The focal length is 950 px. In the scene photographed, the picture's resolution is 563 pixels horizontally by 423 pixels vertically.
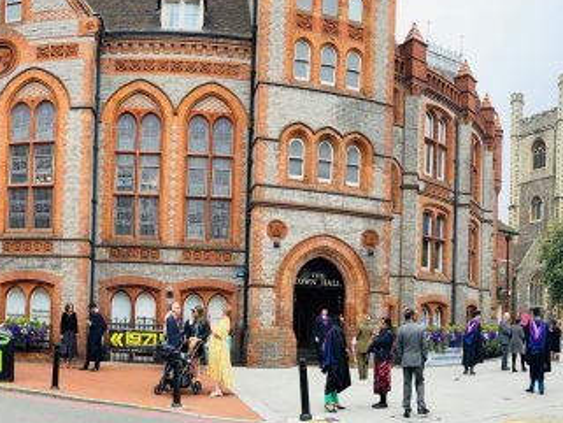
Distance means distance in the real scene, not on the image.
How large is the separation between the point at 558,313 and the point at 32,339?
177 feet

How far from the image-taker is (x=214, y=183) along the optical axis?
27.7 metres

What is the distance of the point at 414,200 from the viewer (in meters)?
29.1

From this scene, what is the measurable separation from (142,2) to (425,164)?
31.8 feet

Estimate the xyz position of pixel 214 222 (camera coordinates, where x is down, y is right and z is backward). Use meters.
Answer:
(0.30, -1.72, -27.65)

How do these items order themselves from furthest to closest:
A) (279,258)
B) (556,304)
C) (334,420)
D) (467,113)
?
(556,304) → (467,113) → (279,258) → (334,420)

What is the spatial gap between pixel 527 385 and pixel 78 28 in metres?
15.7

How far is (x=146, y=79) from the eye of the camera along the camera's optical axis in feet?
91.1

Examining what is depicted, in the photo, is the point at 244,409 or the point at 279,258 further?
the point at 279,258

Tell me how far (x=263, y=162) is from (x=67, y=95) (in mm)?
5756

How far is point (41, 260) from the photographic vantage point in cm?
2763

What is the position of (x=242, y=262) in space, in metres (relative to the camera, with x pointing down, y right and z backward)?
(1.40, -0.96, -27.13)

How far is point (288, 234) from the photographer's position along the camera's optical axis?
25.8m

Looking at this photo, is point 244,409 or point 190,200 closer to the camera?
point 244,409

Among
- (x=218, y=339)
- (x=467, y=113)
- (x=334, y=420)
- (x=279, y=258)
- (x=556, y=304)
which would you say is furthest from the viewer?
(x=556, y=304)

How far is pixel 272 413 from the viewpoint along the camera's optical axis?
15706 mm

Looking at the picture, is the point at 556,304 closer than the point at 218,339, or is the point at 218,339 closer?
the point at 218,339

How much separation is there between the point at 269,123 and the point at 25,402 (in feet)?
35.6

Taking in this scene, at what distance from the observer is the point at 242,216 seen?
27430 millimetres

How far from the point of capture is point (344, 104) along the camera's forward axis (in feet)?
87.3

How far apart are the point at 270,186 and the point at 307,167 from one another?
1.17 meters

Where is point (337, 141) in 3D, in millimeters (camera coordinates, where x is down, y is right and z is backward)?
(-1921, 1558, -26501)

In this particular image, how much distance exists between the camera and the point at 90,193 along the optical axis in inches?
1086
